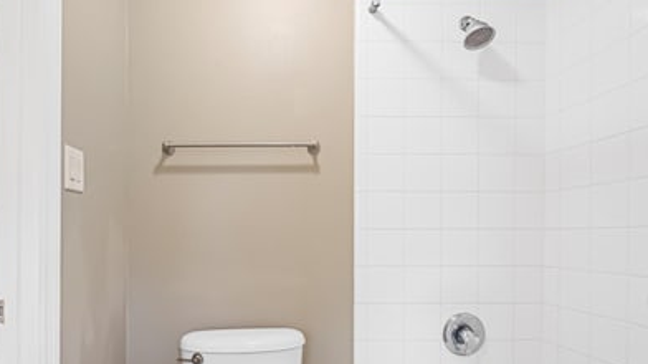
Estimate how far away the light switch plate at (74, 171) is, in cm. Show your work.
Edge pixels: (74, 146), (73, 192)
Physical size: about 13.1 cm
Size in the image = sqrt((74 - 73)^2 + (192 - 146)^2) = 46 px
Focal length: about 490 px
Depth = focal length * physical size / size in the image = 490 * 13.1 / 46 = 139.5 cm
